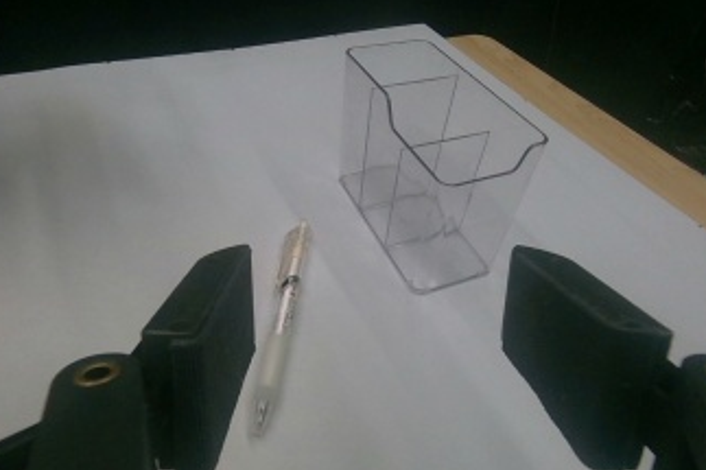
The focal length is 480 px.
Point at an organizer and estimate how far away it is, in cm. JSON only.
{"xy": [442, 145], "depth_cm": 27.2}
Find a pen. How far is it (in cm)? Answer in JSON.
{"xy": [272, 370], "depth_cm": 25.3}
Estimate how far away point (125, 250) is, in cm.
30.8
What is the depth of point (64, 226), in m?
0.32
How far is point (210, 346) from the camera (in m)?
0.07
